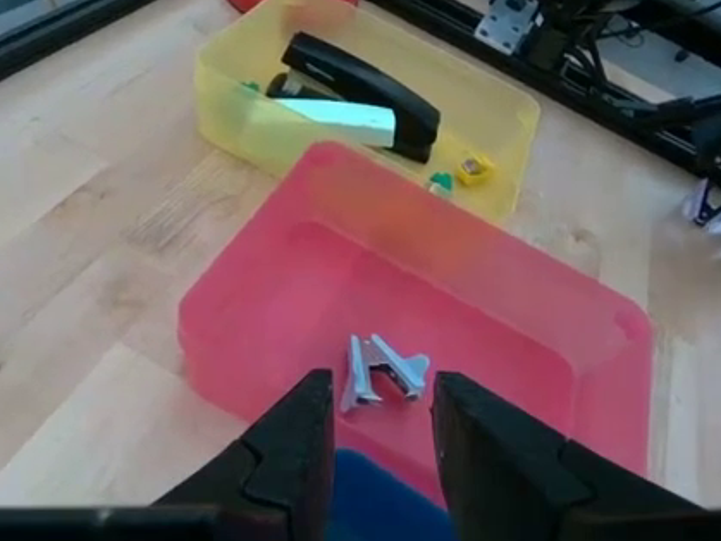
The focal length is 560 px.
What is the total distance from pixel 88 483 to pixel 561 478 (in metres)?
0.265

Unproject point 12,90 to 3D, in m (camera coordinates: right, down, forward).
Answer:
(-0.260, -0.135, 0.403)

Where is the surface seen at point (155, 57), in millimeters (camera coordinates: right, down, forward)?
(-179, -186, 482)

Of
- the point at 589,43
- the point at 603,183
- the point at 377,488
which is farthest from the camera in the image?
the point at 589,43

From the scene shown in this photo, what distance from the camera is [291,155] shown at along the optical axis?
41.7 cm

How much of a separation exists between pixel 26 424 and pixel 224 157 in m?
0.242

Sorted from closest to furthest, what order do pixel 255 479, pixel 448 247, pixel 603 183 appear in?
pixel 255 479
pixel 448 247
pixel 603 183

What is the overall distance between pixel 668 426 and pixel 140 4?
576 mm

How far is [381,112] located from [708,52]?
72.1cm

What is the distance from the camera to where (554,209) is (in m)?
0.537

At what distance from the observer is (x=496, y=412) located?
8.6 centimetres

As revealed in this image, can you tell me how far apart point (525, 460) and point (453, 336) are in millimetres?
331

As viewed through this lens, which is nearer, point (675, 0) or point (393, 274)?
point (393, 274)

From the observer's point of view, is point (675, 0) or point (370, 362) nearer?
point (370, 362)

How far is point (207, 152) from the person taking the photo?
0.430m

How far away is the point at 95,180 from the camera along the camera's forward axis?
14.91 inches

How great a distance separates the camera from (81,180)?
0.375 metres

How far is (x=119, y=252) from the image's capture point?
349 millimetres

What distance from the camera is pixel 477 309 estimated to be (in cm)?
42.1

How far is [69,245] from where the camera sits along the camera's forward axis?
340 mm

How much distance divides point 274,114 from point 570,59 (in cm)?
44.2

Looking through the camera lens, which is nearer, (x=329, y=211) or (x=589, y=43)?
(x=329, y=211)

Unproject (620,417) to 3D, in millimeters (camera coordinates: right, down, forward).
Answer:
(157, 89, 342)
